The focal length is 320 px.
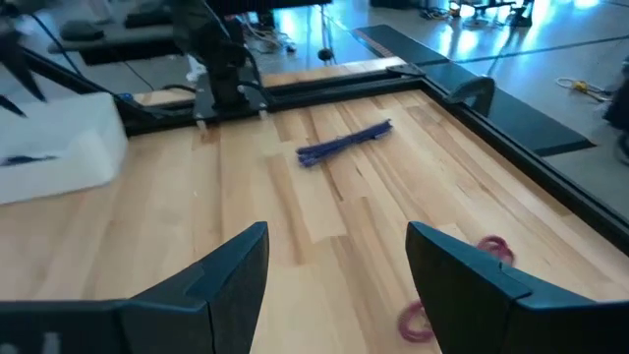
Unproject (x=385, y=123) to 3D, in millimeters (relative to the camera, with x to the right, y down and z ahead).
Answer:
(117, -88, 502)

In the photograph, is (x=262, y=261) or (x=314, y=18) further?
(x=314, y=18)

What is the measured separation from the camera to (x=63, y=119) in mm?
474

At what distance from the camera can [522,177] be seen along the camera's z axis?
15.87 inches

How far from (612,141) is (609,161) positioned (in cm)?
23.3

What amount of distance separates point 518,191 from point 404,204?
0.468ft

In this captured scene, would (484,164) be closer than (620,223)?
No

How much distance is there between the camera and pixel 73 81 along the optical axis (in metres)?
0.474

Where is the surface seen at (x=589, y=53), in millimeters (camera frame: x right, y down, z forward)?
(2493, -1125, 2814)

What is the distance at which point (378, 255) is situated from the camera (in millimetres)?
324

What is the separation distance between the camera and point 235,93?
0.544 metres

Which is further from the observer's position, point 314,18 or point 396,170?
point 314,18

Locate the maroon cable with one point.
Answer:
(491, 250)

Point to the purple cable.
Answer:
(344, 143)

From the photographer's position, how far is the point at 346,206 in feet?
1.253

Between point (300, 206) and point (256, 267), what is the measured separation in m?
0.302

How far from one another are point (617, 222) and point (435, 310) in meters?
0.361

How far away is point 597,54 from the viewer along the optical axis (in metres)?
2.783

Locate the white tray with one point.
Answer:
(59, 147)

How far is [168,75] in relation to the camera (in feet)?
2.869
